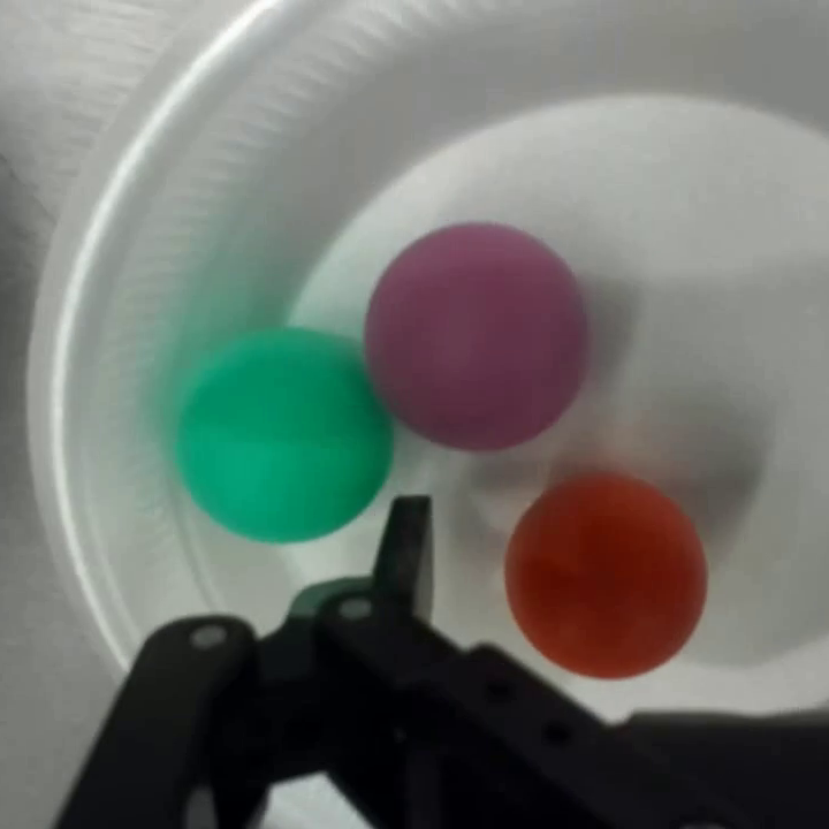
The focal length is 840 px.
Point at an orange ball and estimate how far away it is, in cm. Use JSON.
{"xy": [607, 576], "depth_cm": 16.7}
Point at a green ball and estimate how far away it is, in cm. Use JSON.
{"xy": [287, 435], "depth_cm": 15.4}
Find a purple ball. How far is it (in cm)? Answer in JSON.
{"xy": [476, 335], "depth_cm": 14.0}
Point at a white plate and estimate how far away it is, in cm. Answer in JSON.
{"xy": [78, 347], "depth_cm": 15.9}
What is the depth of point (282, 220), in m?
0.161
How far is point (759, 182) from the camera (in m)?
0.163
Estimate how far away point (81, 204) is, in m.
0.148
